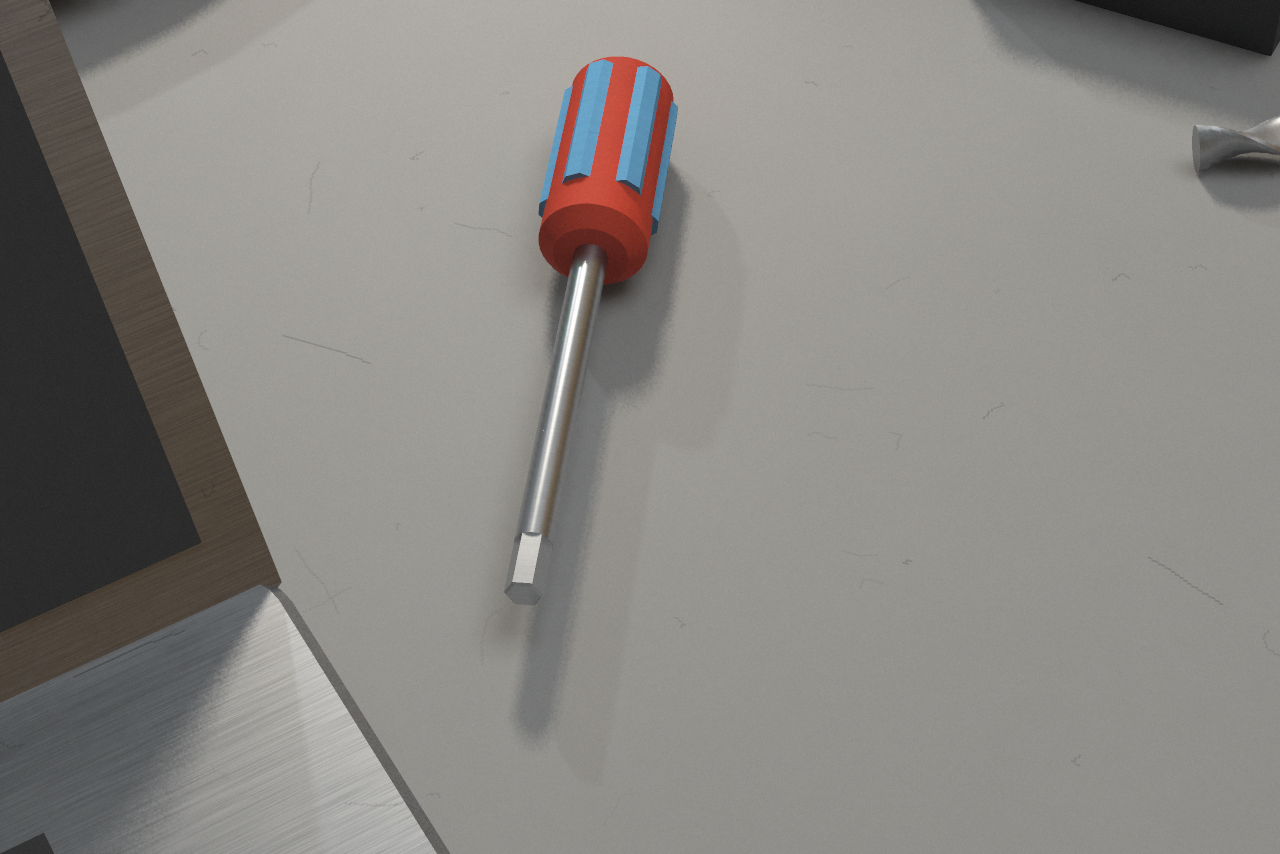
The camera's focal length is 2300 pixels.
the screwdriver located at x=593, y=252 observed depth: 39.4 cm
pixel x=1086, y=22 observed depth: 45.4 cm
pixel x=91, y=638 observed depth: 34.0 cm
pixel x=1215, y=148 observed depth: 41.8 cm
